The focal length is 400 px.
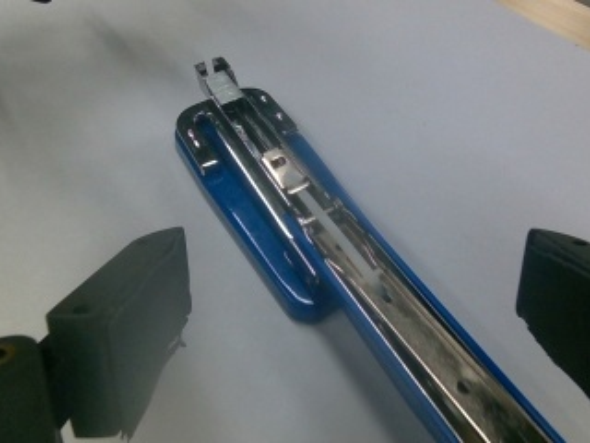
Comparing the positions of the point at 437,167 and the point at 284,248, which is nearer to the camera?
the point at 284,248

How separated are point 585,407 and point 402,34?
0.808 feet

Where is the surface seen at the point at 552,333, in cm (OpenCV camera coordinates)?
(5.2, 2.3, 7.8)

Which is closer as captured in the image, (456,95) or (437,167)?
(437,167)

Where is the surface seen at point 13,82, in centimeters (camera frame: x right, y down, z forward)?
(-18.0, -8.9, 26.5)

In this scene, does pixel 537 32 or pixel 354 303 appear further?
pixel 537 32

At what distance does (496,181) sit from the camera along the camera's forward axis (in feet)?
0.64

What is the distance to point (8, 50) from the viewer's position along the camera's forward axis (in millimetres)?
289

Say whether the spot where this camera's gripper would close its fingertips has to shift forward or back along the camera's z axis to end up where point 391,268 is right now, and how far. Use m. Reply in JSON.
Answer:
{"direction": "forward", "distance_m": 0.021}

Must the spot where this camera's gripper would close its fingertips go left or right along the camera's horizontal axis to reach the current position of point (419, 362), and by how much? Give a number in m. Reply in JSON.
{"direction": "right", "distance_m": 0.021}

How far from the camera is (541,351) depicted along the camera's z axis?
14.5 cm

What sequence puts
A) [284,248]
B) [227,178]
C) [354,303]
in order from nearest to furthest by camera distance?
[354,303]
[284,248]
[227,178]

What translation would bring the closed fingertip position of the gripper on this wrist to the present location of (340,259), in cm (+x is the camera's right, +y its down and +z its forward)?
(0.1, 0.7, 2.6)

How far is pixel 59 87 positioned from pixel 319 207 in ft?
0.68

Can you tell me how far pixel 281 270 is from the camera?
0.521ft

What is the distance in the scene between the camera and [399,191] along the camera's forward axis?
0.638 feet

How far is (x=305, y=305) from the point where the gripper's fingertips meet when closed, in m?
0.05

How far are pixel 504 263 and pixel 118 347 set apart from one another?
157 millimetres

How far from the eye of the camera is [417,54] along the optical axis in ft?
0.86

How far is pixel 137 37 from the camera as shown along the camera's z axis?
292 millimetres

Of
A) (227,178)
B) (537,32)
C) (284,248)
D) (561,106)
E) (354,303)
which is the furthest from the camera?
(537,32)

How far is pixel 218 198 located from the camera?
0.606ft

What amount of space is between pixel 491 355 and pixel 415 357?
0.167 ft

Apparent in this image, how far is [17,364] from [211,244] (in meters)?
0.12

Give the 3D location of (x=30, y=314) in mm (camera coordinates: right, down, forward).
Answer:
(-107, 38, 167)

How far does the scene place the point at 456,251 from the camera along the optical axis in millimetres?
172

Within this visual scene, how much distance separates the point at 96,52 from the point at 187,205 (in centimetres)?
16.3
